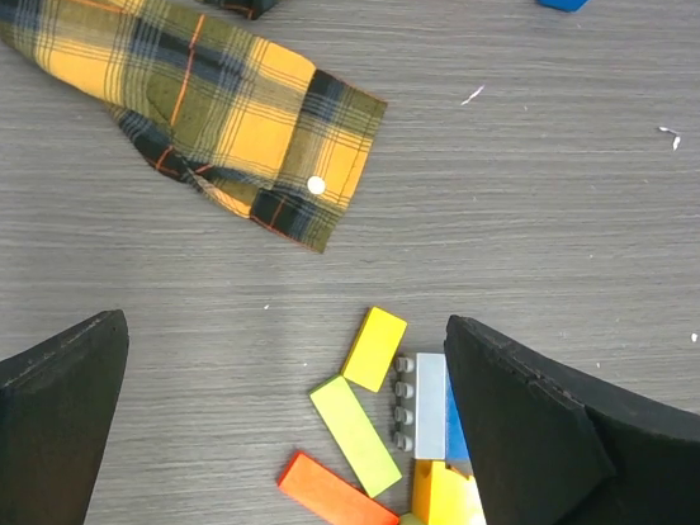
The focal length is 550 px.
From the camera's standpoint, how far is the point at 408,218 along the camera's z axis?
39.0cm

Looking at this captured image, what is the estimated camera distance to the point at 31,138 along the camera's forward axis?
341mm

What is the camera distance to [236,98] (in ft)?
1.19

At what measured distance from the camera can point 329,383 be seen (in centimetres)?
34.8

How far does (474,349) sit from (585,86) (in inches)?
15.01

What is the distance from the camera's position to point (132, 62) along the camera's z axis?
0.32 meters

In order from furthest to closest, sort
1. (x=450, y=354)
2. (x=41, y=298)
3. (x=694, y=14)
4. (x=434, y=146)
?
(x=694, y=14) > (x=434, y=146) > (x=41, y=298) > (x=450, y=354)

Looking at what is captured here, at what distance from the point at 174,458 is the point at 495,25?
0.39 metres

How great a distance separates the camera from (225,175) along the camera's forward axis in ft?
1.17

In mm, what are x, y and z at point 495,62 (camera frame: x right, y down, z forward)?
(109, -152, 427)

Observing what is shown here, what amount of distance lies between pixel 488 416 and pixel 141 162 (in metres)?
0.31

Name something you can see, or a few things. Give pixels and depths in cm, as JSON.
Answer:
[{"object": "grey table", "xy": [644, 204], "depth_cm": 43.3}]

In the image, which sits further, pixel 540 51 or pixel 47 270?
pixel 540 51

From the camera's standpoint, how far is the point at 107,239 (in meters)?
0.34

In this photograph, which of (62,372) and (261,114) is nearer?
(62,372)

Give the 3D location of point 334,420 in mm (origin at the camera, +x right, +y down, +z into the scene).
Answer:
(-11, 99, 344)

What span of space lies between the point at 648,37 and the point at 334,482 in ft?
1.38

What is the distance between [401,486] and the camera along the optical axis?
13.92 inches
